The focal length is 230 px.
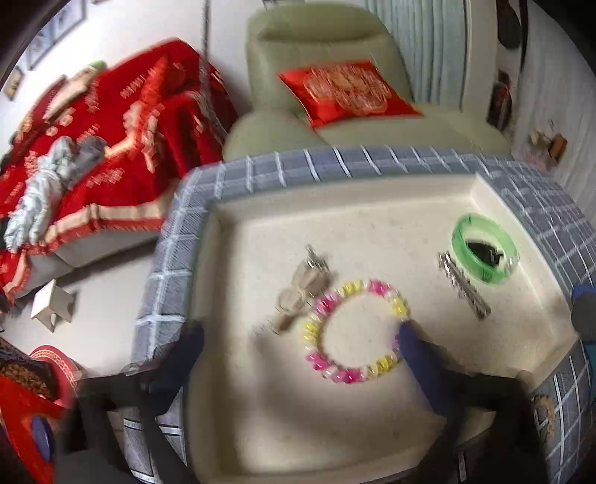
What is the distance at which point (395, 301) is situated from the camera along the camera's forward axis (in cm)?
14.1

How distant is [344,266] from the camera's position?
0.552 ft

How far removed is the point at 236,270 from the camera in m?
0.17

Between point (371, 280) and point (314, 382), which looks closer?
point (314, 382)

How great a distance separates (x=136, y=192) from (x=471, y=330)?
0.87m

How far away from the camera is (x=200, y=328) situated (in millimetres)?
100

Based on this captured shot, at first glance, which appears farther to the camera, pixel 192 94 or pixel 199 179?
pixel 192 94

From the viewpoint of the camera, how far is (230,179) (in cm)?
26.5

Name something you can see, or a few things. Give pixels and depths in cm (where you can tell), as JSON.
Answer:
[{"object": "silver spiked clip", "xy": [464, 285], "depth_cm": 14.0}, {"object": "cream tray", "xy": [372, 439], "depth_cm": 9.3}, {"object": "beige hair clip", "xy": [298, 293], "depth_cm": 14.7}, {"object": "green bangle", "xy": [484, 249]}]

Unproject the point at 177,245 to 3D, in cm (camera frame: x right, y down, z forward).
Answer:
(-11.7, -0.9, 19.7)

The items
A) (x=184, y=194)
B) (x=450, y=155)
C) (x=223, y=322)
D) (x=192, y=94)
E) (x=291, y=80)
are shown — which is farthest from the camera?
(x=291, y=80)

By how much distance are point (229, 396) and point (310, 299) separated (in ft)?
0.27

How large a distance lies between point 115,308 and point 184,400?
1.07m

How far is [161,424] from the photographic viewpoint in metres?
0.10

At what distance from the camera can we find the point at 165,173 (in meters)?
0.58

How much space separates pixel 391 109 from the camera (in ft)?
2.02

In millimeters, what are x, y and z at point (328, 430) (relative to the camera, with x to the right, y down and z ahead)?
(16, 98, 100)

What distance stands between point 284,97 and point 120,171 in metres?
0.69
